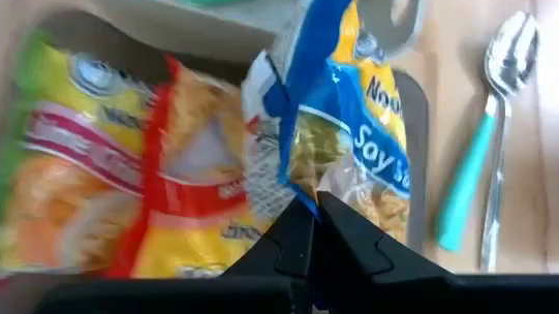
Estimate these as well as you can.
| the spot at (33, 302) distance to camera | 142 mm |
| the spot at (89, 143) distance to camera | 146 mm |
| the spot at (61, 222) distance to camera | 140 mm |
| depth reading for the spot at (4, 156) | 142 mm |
